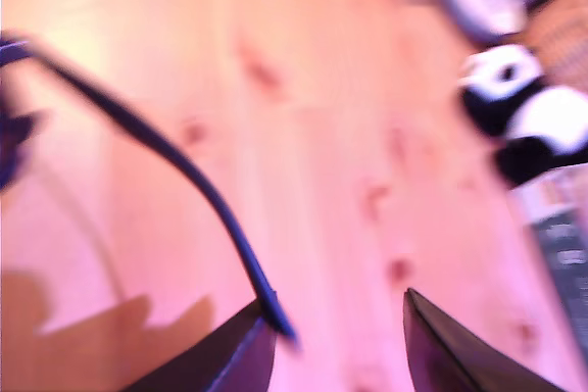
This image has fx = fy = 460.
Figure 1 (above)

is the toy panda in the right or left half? right
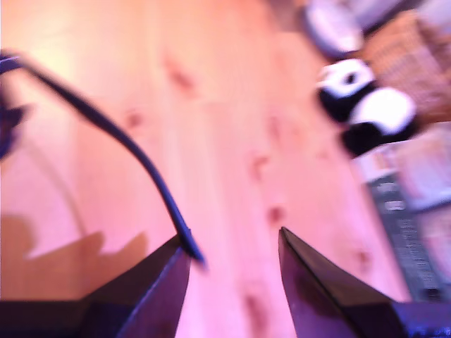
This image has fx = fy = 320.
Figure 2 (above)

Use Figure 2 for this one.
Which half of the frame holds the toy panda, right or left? right
